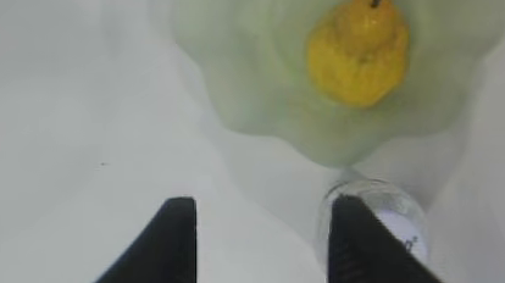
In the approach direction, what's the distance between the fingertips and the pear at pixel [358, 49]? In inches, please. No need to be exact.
The pear at pixel [358, 49] is 10 in ahead.
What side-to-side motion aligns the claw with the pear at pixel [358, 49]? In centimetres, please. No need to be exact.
My estimate is 6 cm to the right.
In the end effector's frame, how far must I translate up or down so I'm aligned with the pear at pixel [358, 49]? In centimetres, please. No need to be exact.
Shift 4 cm down.
